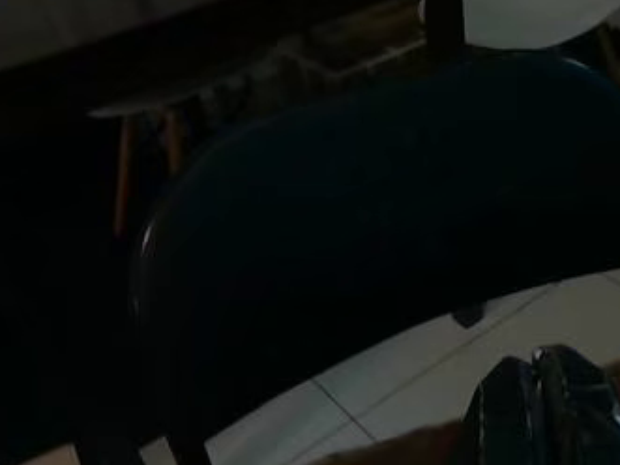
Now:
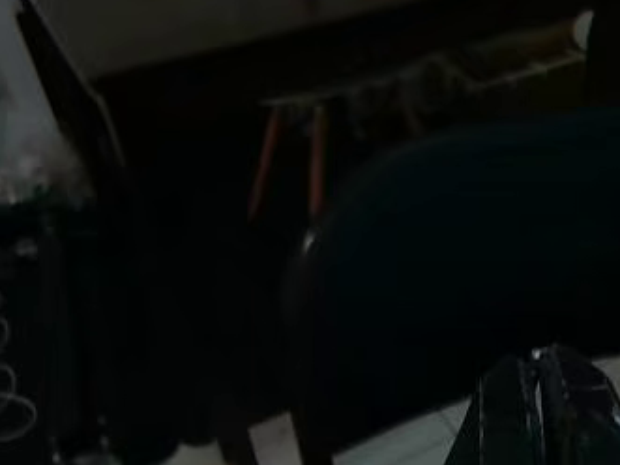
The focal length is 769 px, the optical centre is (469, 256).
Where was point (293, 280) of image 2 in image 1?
[136, 274]
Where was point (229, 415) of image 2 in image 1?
[111, 434]
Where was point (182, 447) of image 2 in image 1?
out of view
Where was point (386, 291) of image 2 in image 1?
[233, 273]
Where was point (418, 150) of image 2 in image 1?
[246, 132]
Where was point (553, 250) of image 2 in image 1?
[393, 213]
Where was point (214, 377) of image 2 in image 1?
[89, 398]
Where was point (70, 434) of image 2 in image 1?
out of view
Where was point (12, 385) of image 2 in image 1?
out of view
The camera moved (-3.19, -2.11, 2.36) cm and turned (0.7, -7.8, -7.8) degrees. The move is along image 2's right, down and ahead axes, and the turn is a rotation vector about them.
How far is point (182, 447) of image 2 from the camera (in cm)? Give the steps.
Same point in image 1: out of view, so can't triangulate
Estimated depth ≈ 113.4 cm
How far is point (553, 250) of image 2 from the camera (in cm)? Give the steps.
Same point in image 1: (393, 213)
Lens distortion: small
With the camera's turn undone = (393, 213) rotated by (-0.7, 7.8, 7.8) degrees = (504, 220)
Shift in x = 504 - 553 = -49 px
Pixels from centre = 504 - 469 = 35 px
Depth = (focal length · move right - pixels from centre · move ahead) / shift = (769 · (-3.19) - 35 · 2.36) / (-49) = (-2453.11 - 82.6) / (-49) = -2535.71 / (-49) = 51.7 cm
